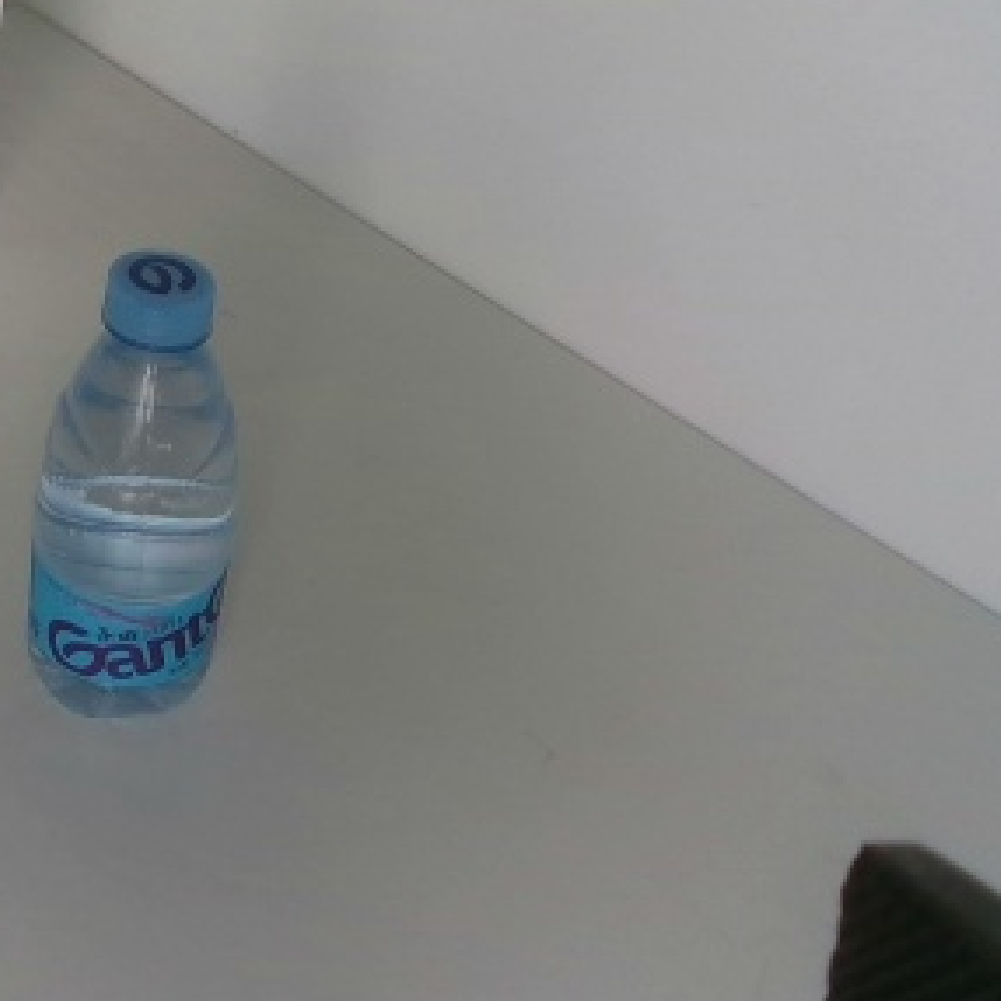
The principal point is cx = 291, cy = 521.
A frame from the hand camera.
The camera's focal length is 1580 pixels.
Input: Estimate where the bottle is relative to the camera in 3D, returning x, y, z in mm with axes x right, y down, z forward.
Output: (-44, -16, 461)
